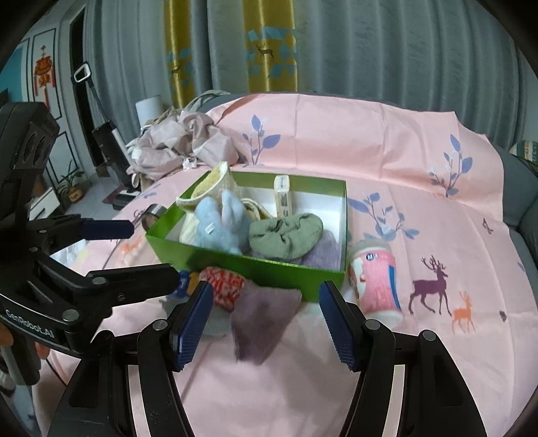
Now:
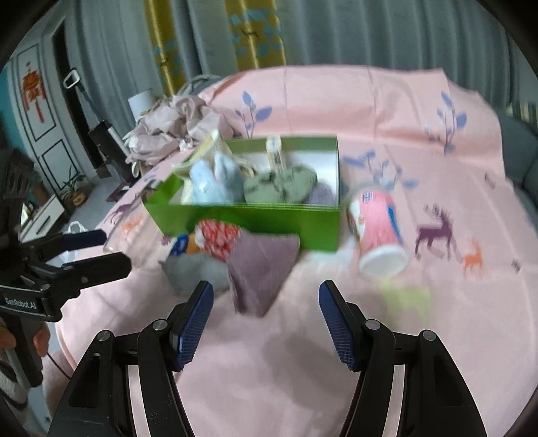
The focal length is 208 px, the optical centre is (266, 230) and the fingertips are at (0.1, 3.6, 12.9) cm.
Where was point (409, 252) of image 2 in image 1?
[404, 308]
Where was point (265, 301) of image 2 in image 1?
[265, 349]
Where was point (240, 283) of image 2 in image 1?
[241, 332]
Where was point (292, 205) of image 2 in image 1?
[298, 263]
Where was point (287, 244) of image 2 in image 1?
[290, 297]
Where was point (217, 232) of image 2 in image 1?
[222, 282]
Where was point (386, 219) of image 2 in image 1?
[386, 281]
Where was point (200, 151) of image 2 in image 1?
[206, 184]
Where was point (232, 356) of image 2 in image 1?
[232, 397]
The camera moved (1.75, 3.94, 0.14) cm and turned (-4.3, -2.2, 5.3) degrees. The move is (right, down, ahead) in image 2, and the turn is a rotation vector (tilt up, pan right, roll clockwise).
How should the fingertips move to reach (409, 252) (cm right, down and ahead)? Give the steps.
In image 1: (404, 308)
Lens distortion: too large to triangulate
Estimated depth ≈ 21.2 cm
Right of the camera ≈ 17.7 cm
Down from the camera ≈ 2.7 cm
Offset = (right, down, depth) - fingertips = (17.7, 2.7, 21.2) - (0.1, 3.6, 12.9) = (17.6, -0.9, 8.3) cm
Between the fingers? no
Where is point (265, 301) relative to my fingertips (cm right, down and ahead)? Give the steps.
In image 1: (265, 349)
Lens distortion: too large to triangulate
Estimated depth ≈ 19.7 cm
Right of the camera ≈ -0.1 cm
Down from the camera ≈ 7.0 cm
Offset = (right, down, depth) - fingertips = (-0.1, 7.0, 19.7) - (0.1, 3.6, 12.9) = (-0.2, 3.4, 6.8) cm
Between the fingers? no
